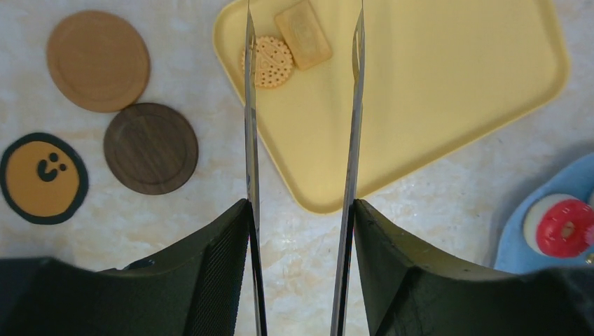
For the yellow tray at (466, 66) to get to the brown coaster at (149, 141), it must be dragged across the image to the left.
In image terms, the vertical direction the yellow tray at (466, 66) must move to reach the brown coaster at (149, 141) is down.
